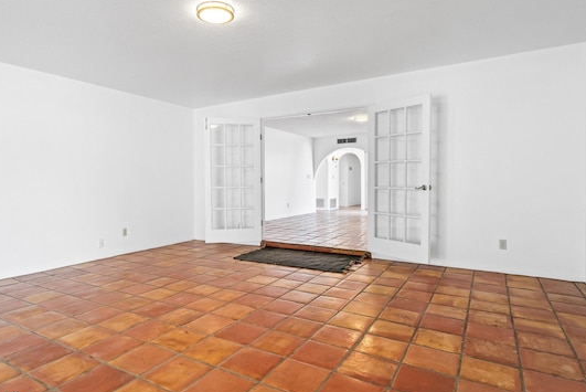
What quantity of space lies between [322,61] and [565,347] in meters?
3.34

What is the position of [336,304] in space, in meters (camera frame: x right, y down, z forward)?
(0.37, 0.95, 3.03)

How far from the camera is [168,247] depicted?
218 inches

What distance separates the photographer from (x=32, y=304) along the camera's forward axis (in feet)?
9.78

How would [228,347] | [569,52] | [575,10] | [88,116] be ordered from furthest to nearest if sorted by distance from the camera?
[88,116]
[569,52]
[575,10]
[228,347]

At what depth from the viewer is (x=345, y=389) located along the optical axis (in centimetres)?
183

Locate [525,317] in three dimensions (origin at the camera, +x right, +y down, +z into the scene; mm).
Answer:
(1839, 958, 2810)

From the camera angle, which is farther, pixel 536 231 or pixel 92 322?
pixel 536 231

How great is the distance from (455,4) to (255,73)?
7.82 feet

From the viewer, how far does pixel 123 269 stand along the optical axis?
4.16m

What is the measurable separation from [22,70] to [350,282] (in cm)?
455

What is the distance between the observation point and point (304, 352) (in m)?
2.19

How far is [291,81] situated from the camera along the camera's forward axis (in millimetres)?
4682

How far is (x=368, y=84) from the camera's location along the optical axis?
469cm

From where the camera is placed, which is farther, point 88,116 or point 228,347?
point 88,116

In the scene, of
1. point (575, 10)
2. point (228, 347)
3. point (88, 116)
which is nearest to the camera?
point (228, 347)

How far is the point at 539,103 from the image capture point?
3.80 meters

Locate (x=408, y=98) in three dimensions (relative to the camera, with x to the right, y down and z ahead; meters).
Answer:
(1.42, -1.21, 4.20)

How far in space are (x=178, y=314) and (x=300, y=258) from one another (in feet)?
7.42

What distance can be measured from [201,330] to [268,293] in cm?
96

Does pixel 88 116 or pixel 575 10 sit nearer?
pixel 575 10

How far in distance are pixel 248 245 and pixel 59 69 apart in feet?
12.1

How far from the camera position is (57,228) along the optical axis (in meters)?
4.21
